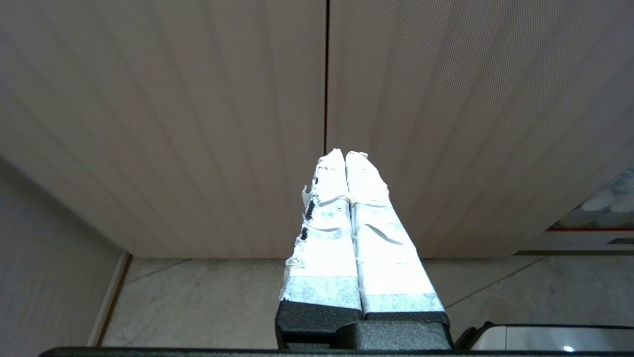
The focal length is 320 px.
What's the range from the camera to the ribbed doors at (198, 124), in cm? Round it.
roughly 36 cm
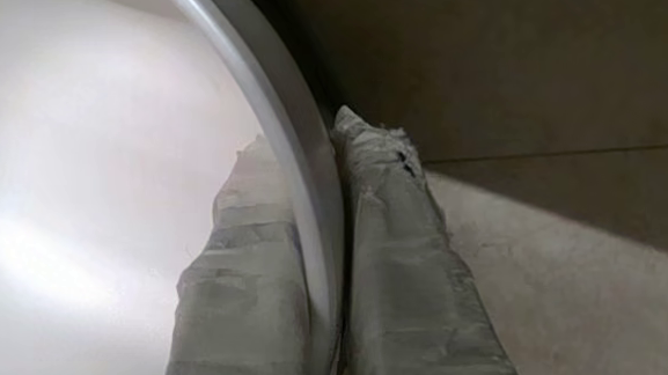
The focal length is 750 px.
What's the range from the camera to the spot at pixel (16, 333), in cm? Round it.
roughly 15 cm
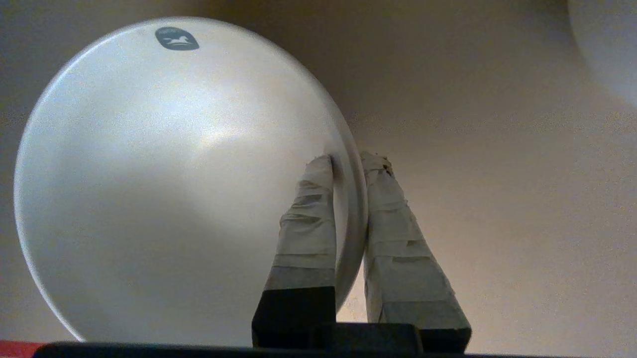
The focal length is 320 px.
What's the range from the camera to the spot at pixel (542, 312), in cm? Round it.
roughly 17 cm
